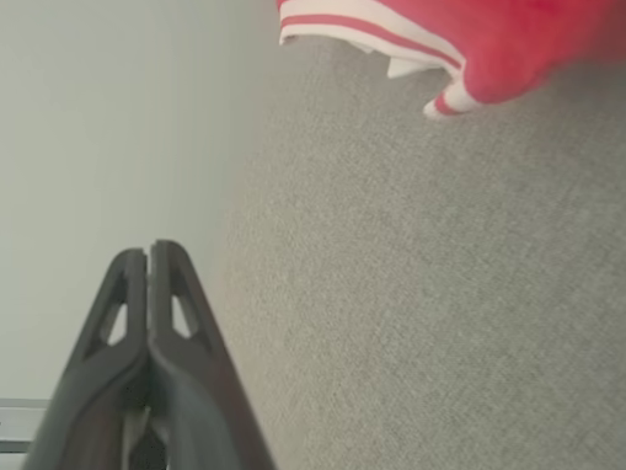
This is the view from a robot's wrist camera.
the depth at the spot at [625, 240] in cm? Reply in plain English.
Answer:
The spot at [625, 240] appears at a camera distance of 17.4 cm.
What's the distance from my viewpoint to the spot at [65, 298] in cm? Reply in plain English.
Answer:
Along the camera's viewing axis, the spot at [65, 298] is 88.2 cm out.
Which object lies further away from the lens, the spot at [618, 421] or the spot at [363, 128]? Reply in plain English.
Answer:
Comparing the spot at [363, 128] and the spot at [618, 421], the more distant object is the spot at [363, 128].
Between the spot at [619, 290] and the spot at [290, 276], what's closest to the camera? Reply in plain English.
Answer:
In this photo, of the spot at [619, 290] and the spot at [290, 276], the one closer to the camera is the spot at [619, 290].
Check: the spot at [47, 464] nearer than 3 cm to camera? Return a boolean.
Answer:
false
What is the true 3D distance from the spot at [363, 128] to the spot at [619, 290] in cm? Reply in plain English.
Answer:
The estimated distance from the spot at [619, 290] to the spot at [363, 128] is 13.3 cm.
how far the spot at [47, 464] from the spot at [618, 421]
In cm, please. Reply in plain English.
Answer:
A string stretched from the spot at [47, 464] to the spot at [618, 421] would measure 15.3 cm.
